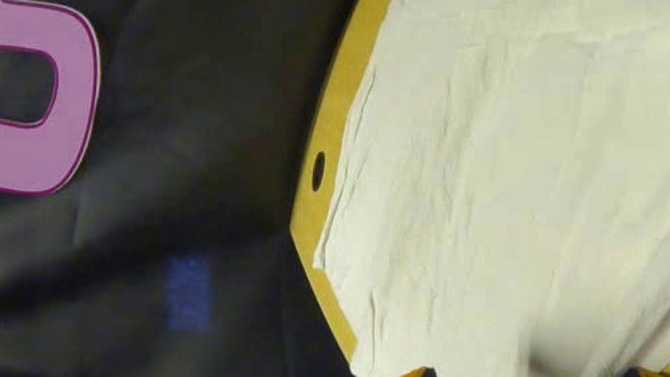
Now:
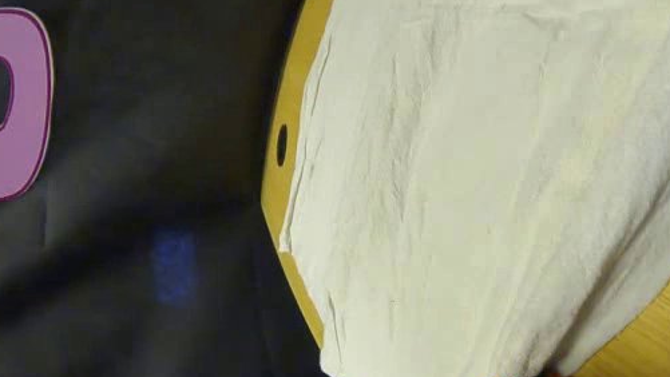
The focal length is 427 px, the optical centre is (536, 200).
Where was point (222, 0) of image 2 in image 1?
[266, 29]
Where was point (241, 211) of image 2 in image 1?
[269, 236]
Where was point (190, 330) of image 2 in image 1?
[210, 345]
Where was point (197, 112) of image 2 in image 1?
[235, 134]
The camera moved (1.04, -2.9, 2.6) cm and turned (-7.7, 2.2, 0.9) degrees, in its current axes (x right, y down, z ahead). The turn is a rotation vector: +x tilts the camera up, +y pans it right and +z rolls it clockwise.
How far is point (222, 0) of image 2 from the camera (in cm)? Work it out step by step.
In image 1: (266, 29)
Lens distortion: too large to triangulate
Depth by eye ≈ 38.8 cm
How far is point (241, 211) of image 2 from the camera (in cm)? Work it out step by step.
In image 1: (269, 236)
Lens distortion: too large to triangulate
Depth by eye ≈ 53.8 cm
